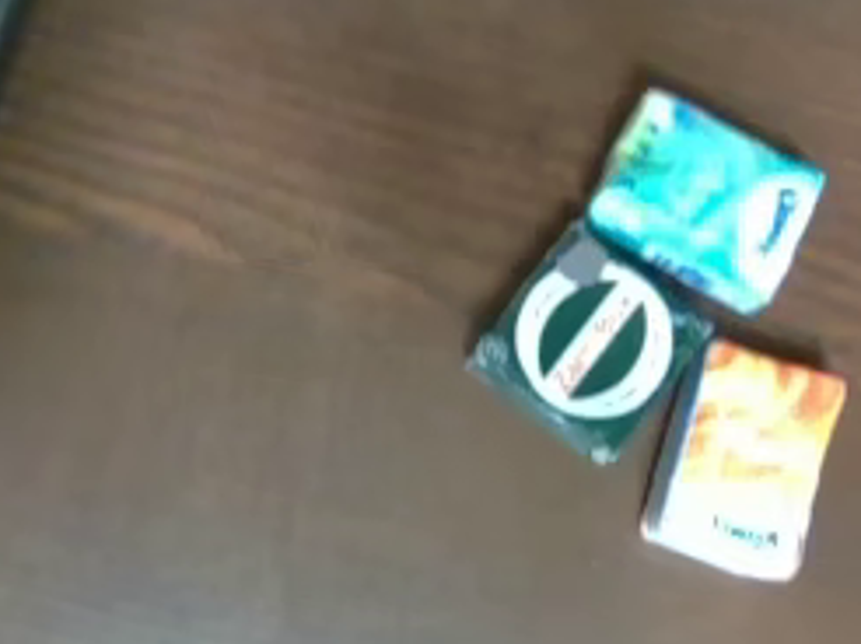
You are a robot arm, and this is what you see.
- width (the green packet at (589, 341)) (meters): 0.06
